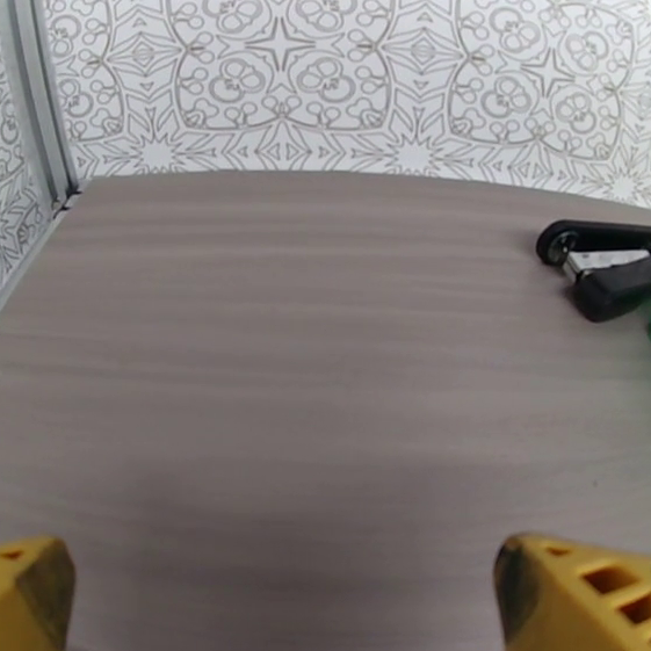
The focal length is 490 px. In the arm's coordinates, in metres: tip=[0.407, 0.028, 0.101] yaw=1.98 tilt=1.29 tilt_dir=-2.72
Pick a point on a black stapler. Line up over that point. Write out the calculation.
Black stapler: at (607, 260)
Spot straight below the gripper: (285, 645)
Offset right in the picture ~ 0.229 m
Offset up in the picture ~ 0.201 m
Picture right, in the arm's axes = (cos(yaw), sin(yaw)) = (cos(1.98), sin(1.98)) = (-0.398, 0.917)
Picture up, in the arm's axes = (-sin(yaw), cos(yaw)) = (-0.917, -0.398)
Move = offset right * picture right + offset up * picture up = 0.229 * (-0.398, 0.917) + 0.201 * (-0.917, -0.398) = (-0.275, 0.130) m
New position = tip + move = (0.407, 0.028) + (-0.275, 0.130) = (0.132, 0.158) m
Length of the move = sqrt((-0.275)**2 + 0.130**2) = 0.304 m
Lined up before moving (within 0.02 m)? 0.304 >= 0.02, so no
